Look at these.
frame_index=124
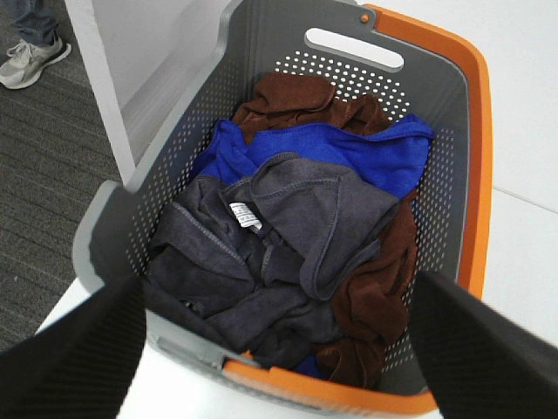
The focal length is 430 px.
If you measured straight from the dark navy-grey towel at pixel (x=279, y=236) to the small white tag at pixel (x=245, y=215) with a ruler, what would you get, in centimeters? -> Just about 4.4cm.
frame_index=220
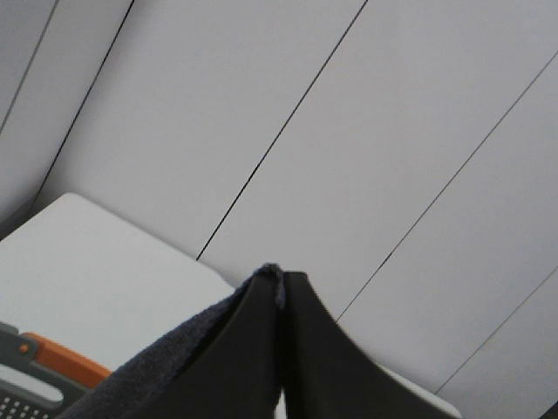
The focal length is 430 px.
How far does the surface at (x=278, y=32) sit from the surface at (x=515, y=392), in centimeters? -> Just about 123.6cm.
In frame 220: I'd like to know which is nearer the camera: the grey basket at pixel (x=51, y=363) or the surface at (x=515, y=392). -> It looks like the grey basket at pixel (x=51, y=363) is nearer.
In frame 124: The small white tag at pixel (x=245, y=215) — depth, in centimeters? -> That's 40.4cm.
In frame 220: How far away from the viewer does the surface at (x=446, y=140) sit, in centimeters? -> It's roughly 100.2cm from the lens.
